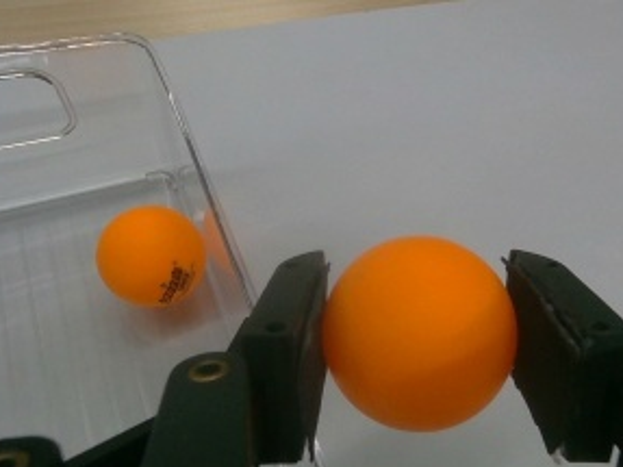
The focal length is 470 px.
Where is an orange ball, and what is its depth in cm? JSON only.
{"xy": [148, 246], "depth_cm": 17.3}
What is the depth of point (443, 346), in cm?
7.9
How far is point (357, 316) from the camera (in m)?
0.085
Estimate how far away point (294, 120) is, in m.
0.277
